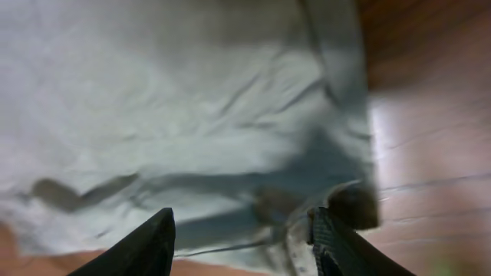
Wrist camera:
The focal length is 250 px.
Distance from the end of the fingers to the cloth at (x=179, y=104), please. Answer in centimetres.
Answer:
7.9cm
